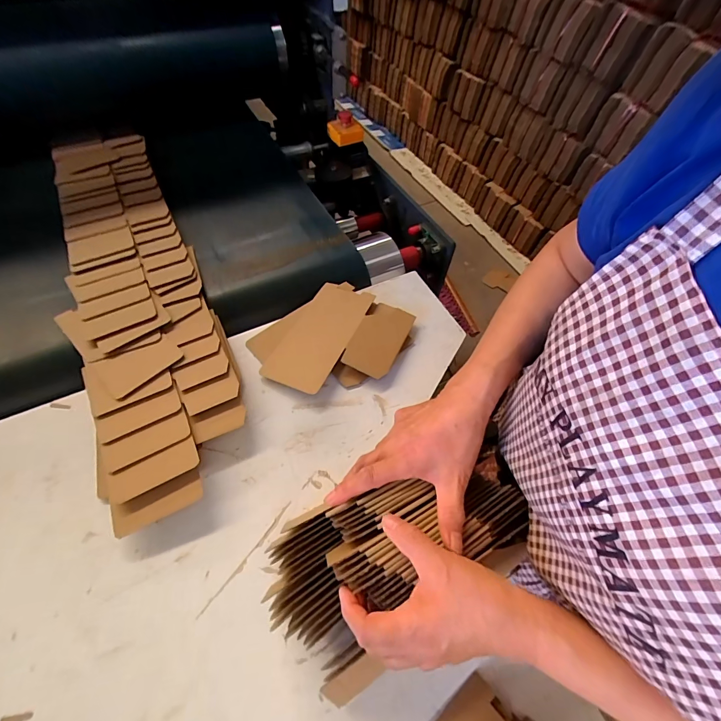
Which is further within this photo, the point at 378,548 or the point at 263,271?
the point at 263,271

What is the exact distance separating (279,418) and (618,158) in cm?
178.4

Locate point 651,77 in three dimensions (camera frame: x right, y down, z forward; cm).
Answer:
(107.3, -104.3, 132.0)

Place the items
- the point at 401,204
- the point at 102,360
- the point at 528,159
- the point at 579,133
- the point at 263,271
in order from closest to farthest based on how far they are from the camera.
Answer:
the point at 102,360, the point at 263,271, the point at 401,204, the point at 579,133, the point at 528,159

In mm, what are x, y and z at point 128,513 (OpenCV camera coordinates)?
(-301, 199, 465)

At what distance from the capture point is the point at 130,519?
0.464 meters

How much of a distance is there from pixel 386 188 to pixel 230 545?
101.6 cm

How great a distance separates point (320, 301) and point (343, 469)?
1.090 feet

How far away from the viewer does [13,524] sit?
48.1 centimetres

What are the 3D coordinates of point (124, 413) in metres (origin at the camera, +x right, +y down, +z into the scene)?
(-0.346, 0.077, 0.524)

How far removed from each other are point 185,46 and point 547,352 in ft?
3.440

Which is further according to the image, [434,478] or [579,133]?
[579,133]

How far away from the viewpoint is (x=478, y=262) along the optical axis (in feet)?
6.681

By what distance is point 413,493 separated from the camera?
0.336 m

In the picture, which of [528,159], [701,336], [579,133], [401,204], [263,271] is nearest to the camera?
[701,336]

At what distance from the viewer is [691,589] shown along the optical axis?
170 mm

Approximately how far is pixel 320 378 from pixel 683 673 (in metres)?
0.502

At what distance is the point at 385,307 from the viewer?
70.7 cm

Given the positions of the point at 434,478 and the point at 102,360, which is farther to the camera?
the point at 102,360

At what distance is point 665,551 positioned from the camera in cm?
18.1

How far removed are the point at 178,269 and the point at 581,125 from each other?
1838 millimetres

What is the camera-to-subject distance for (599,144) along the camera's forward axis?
153.7 centimetres

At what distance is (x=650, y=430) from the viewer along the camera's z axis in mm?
192
